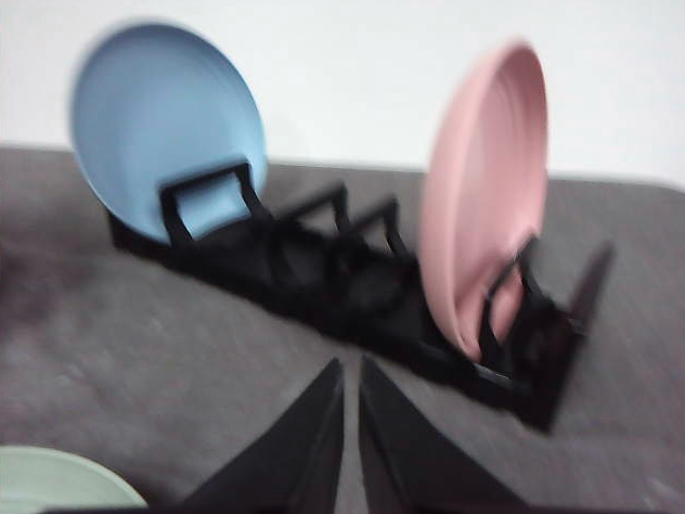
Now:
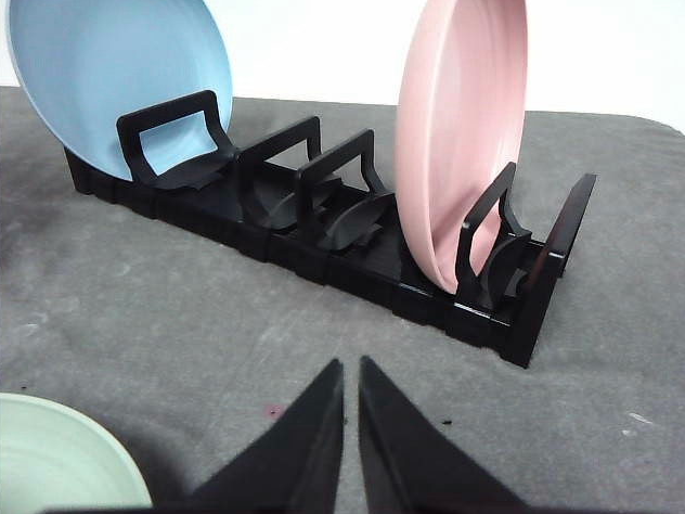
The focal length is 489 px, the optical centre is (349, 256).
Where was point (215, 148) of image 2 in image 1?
[247, 212]
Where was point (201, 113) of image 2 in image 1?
[235, 180]
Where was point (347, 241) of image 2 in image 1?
[371, 303]
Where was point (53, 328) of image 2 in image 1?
[84, 381]
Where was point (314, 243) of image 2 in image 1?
[339, 304]
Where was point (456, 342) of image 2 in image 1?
[476, 403]
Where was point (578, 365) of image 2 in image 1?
[602, 434]
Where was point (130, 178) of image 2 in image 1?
[166, 239]
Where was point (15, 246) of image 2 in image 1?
[54, 300]
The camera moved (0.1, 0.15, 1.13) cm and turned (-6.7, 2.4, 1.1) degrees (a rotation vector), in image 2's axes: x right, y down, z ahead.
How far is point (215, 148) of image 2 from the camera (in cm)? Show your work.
Same point in image 1: (247, 212)
Lens distortion: small
With the camera's turn undone = (247, 212) rotated by (6.7, -2.4, -1.1) degrees = (222, 155)
Disparity in x = 222 - 215 = 7 px, too small to triangulate
Depth ~ 46.9 cm
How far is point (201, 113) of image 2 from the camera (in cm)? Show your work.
Same point in image 1: (235, 180)
Lens distortion: small
With the camera's turn undone = (235, 180) rotated by (6.7, -2.4, -1.1) degrees = (208, 121)
Disparity in y = 121 - 113 = 8 px, too small to triangulate
Depth ~ 45.2 cm
